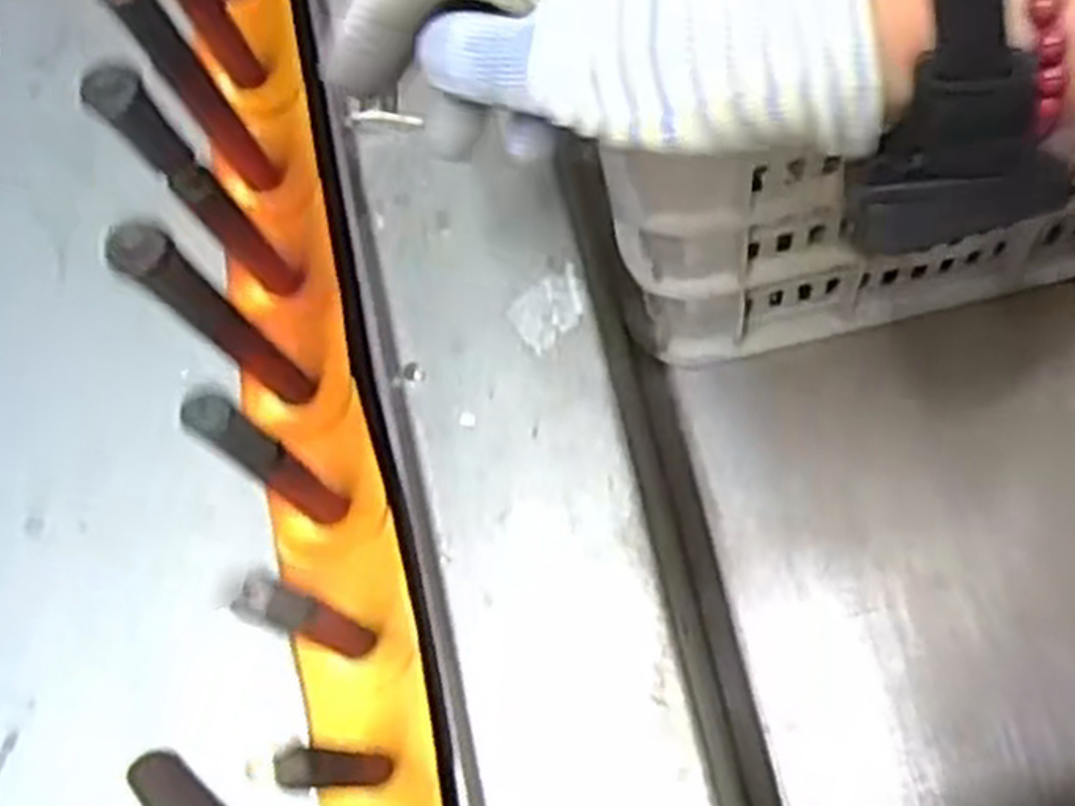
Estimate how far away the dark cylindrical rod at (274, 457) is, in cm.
41.1
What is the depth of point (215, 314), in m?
0.414
